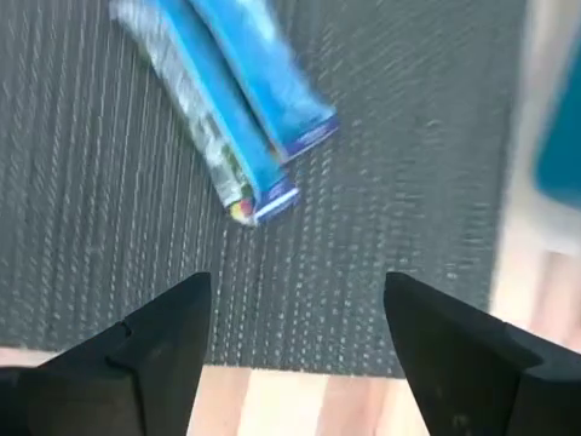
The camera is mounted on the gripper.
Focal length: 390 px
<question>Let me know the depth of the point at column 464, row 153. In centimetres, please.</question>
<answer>about 23 centimetres</answer>
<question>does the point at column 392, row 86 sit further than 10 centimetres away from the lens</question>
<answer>yes</answer>
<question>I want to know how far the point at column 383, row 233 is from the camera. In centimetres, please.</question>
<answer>about 23 centimetres</answer>
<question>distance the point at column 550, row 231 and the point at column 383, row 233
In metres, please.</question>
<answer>about 0.10 metres</answer>
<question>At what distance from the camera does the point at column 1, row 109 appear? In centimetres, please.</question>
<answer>about 20 centimetres</answer>
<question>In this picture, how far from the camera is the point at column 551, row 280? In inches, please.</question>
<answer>about 10 inches</answer>
